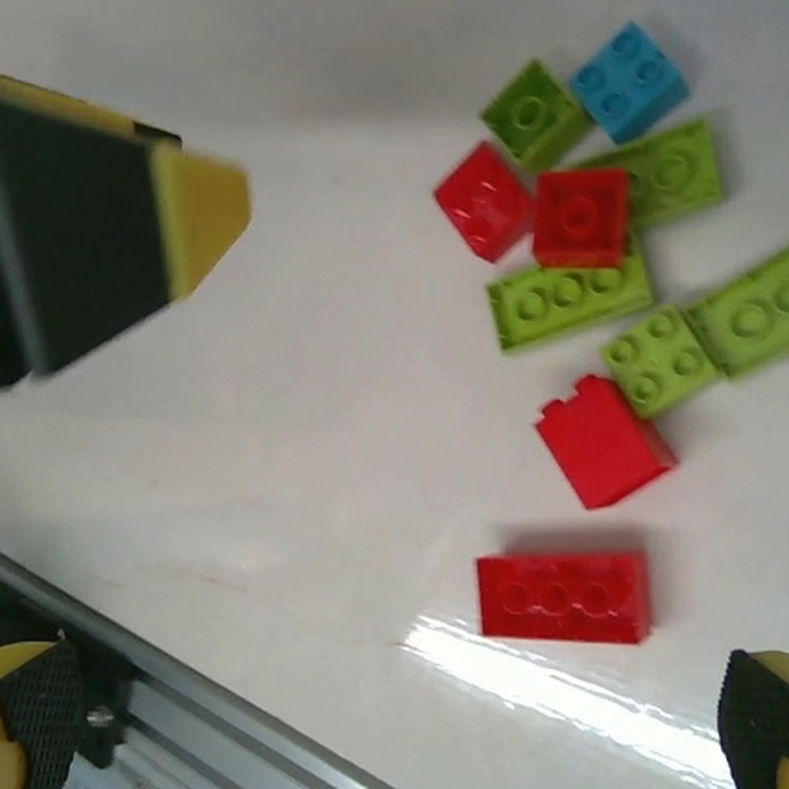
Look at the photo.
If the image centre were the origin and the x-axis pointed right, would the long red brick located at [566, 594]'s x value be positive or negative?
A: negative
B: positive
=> B
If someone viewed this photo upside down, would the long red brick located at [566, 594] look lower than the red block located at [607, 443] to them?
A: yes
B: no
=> B
